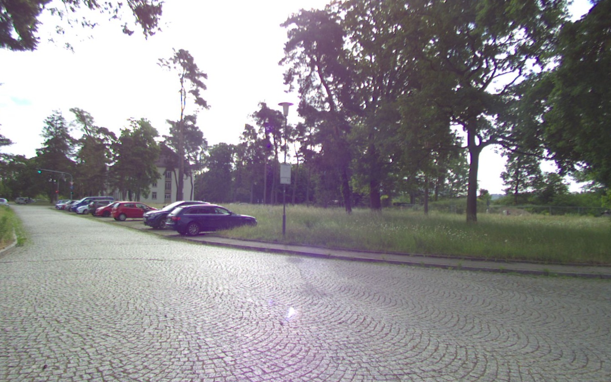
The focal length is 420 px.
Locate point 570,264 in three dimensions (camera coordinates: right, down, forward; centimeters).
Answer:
(729, 198, 1239)

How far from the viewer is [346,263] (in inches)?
467

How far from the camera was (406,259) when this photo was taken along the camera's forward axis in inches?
509

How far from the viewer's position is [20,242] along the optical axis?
15329mm

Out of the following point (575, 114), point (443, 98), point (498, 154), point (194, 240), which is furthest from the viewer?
point (498, 154)

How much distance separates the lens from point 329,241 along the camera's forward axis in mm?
14994

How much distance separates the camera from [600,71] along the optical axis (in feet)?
38.6

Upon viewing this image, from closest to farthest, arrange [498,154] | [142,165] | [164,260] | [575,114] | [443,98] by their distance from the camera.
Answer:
1. [164,260]
2. [575,114]
3. [443,98]
4. [498,154]
5. [142,165]

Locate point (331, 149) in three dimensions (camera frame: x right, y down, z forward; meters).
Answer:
(2.40, -3.75, 39.27)

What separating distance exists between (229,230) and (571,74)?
1350 centimetres

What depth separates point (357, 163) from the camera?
150ft

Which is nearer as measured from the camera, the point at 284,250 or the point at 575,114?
the point at 575,114

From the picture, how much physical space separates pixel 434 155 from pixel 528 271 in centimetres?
2178

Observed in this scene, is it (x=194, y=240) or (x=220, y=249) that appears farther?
(x=194, y=240)

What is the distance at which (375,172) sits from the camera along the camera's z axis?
42.5m

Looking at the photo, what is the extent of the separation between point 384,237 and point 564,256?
5051 millimetres

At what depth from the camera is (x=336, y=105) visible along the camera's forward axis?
3843 cm

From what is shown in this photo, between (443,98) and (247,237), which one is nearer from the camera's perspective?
(247,237)

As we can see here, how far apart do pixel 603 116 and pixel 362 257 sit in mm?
8247

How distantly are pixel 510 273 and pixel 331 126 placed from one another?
27.7 meters

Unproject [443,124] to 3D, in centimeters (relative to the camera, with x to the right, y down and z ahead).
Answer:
(704, -331, 2237)

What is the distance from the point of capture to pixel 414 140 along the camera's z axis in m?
23.6

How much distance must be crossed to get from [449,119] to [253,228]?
575 inches
